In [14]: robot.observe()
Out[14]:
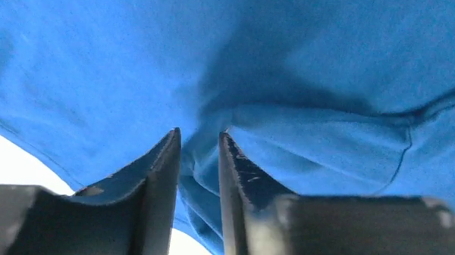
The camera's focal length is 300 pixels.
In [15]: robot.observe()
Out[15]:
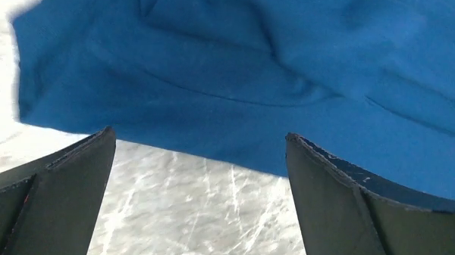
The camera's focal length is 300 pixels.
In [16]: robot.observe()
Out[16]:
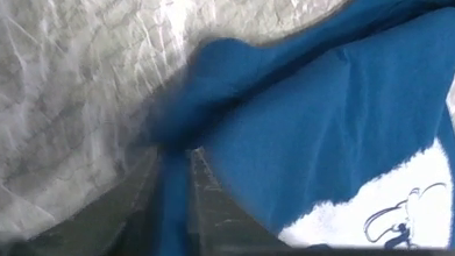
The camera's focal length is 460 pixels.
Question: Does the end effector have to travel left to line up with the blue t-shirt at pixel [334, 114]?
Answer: no

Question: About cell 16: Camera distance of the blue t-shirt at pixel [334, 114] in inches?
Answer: 9.0 inches

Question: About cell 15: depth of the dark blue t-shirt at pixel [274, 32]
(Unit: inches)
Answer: 8.7 inches

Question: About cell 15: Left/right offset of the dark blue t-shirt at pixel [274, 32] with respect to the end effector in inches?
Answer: right 2.0 inches

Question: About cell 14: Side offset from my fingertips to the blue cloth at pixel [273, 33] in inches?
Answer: right 1.4 inches

